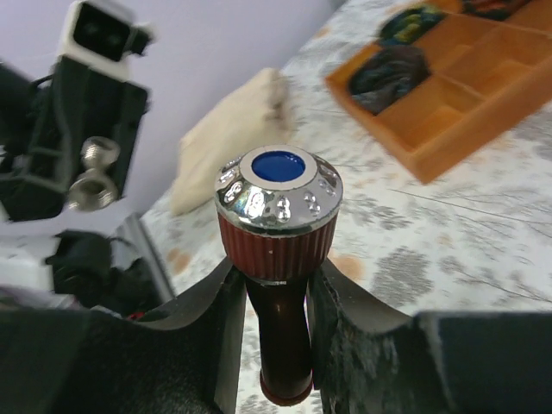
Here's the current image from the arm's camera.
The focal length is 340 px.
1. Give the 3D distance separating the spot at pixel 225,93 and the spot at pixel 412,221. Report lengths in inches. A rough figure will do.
23 in.
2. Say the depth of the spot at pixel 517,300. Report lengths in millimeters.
249 mm.
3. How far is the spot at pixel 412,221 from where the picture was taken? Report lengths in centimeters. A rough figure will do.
34 cm.
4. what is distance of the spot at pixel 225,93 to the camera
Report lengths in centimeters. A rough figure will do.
78 cm.
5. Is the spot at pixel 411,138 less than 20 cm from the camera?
No.
